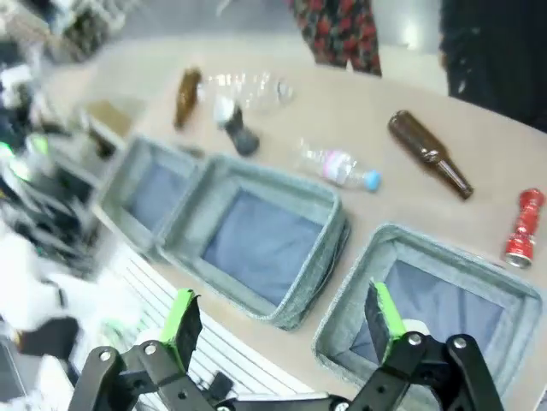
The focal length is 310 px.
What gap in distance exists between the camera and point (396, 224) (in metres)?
0.401

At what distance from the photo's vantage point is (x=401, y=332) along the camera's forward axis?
100mm

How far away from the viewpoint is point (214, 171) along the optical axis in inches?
24.01

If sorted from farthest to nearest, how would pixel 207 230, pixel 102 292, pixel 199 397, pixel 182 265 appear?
pixel 102 292 > pixel 207 230 > pixel 182 265 > pixel 199 397

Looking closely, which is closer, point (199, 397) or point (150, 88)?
point (199, 397)

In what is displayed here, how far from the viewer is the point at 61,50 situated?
10.296 feet

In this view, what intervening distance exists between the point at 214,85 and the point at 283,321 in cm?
66.8

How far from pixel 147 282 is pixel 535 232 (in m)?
0.941

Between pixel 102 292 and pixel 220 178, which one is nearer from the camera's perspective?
pixel 220 178

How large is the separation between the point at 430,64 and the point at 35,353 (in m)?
2.979

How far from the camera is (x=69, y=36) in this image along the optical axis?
3.246m

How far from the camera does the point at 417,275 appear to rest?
17.19 inches

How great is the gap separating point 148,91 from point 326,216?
2.509 metres

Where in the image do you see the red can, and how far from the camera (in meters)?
(523, 231), 0.357 meters

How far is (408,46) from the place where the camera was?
1.556 meters

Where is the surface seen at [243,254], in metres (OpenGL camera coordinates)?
(-0.059, -0.081, -0.582)

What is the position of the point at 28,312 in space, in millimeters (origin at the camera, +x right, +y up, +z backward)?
(-589, -242, -546)

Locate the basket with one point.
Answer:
[360, 288]

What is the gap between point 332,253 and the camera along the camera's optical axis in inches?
18.78

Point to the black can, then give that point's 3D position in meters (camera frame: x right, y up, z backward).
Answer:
(236,132), at (-0.076, 0.159, -0.603)
